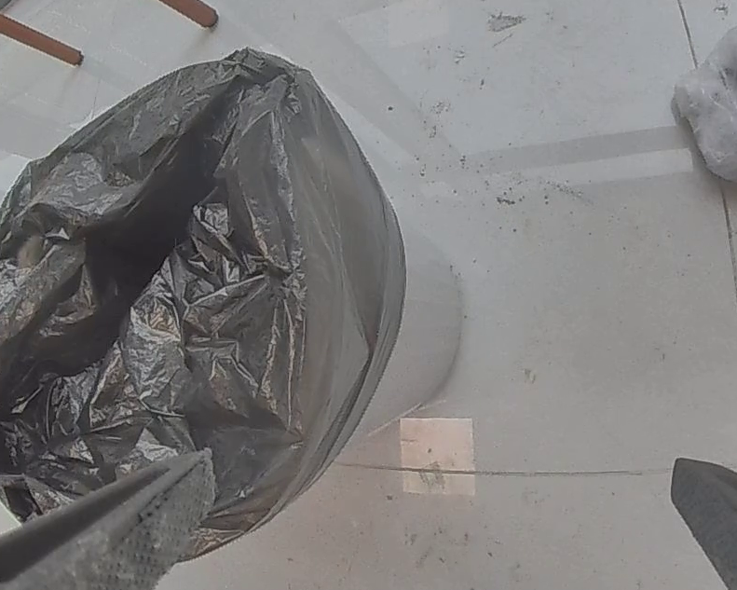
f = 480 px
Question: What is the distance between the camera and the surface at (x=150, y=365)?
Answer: 19.4 centimeters

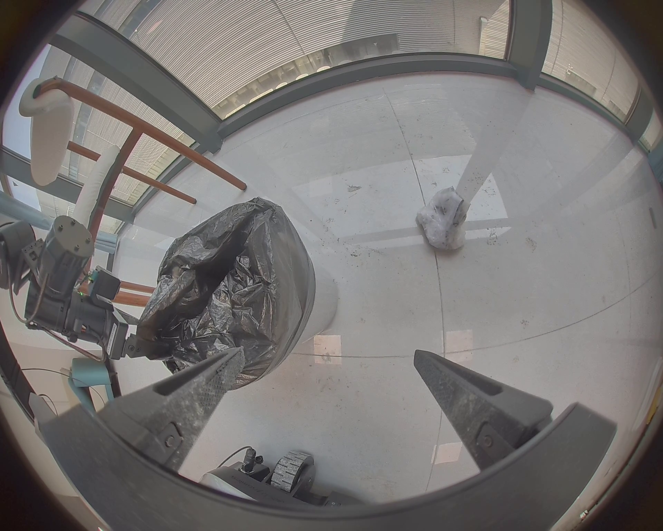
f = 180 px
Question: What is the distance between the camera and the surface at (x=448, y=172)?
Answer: 34.1 centimeters

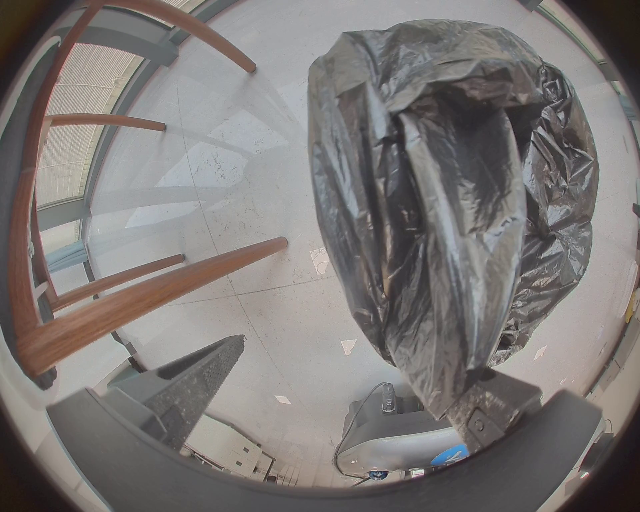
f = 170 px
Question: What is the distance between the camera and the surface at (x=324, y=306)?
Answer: 39.2 centimeters

